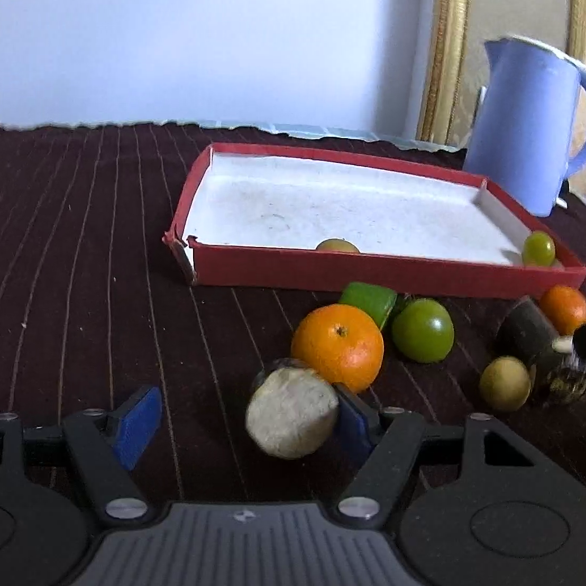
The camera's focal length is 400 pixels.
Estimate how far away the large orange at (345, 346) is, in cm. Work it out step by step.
Real size: about 4.1 cm
Opposite edges: (305, 317), (379, 370)
Size in the image = sqrt((379 - 305)^2 + (370 - 317)^2) = 91 px
Distance from the camera = focal length * real size / size in the image = 400 * 4.1 / 91 = 18.0 cm
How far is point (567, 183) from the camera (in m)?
0.526
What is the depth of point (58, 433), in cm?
9.0
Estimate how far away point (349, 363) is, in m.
0.161
